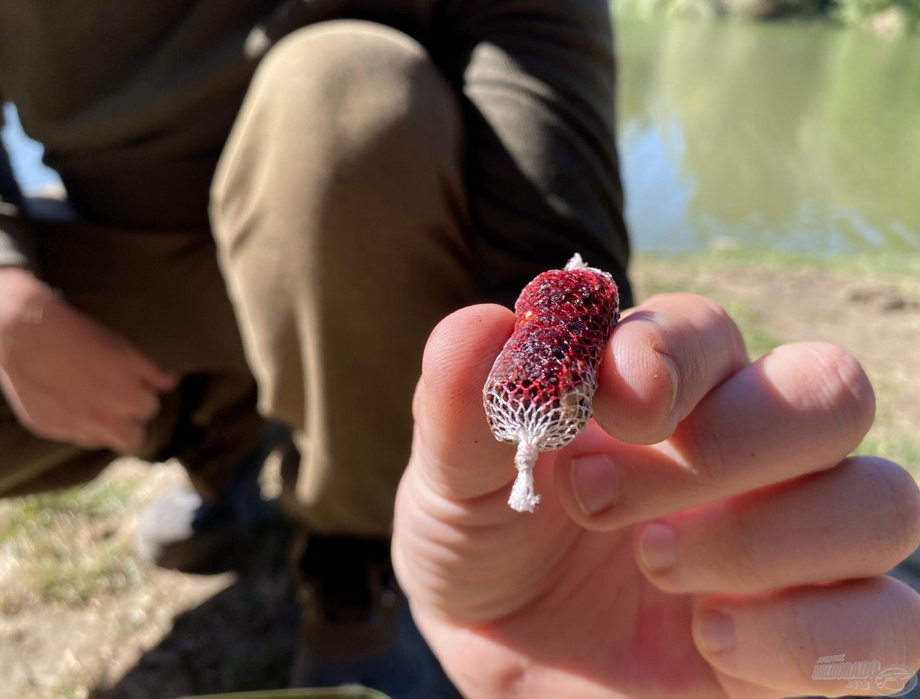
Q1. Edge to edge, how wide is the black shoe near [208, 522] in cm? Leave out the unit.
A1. 9.1

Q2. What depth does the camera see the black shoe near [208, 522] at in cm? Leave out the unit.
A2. 83.9

